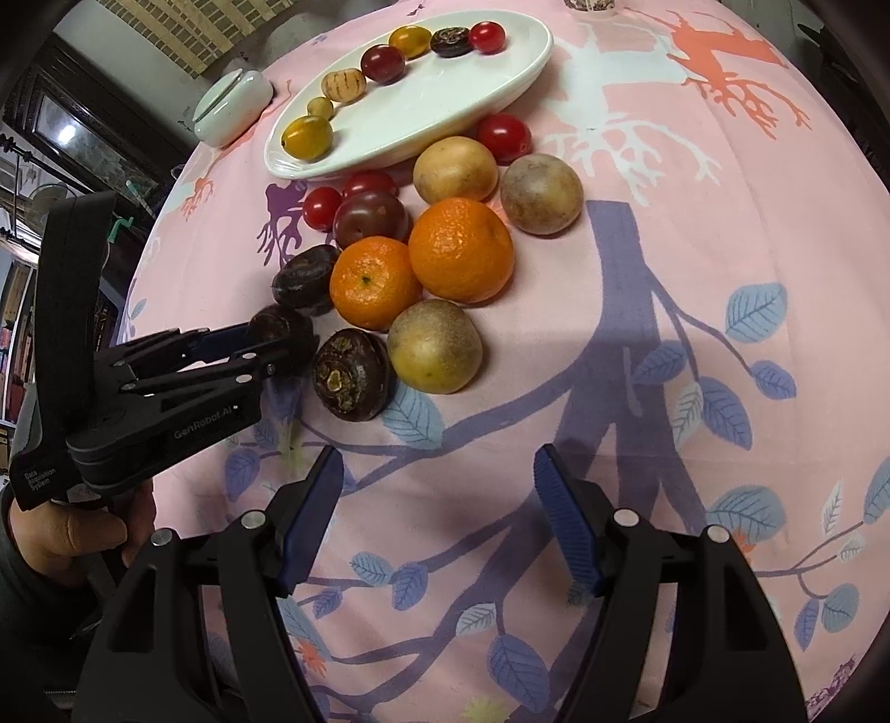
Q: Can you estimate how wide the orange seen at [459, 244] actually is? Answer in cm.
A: About 4.4 cm across.
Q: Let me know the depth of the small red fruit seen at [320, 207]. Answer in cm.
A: I'd estimate 19.3 cm.
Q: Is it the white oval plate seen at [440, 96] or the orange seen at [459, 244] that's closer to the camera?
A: The orange is closer.
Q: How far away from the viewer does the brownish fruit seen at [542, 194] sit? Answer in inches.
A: I'd estimate 5.2 in.
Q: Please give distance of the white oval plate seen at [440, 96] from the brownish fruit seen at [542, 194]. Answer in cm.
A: approx 15.5 cm
